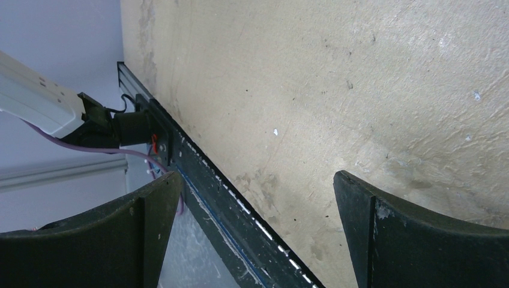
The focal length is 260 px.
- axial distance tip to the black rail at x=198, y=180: 12 centimeters
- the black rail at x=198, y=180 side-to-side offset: Left: 9 centimeters
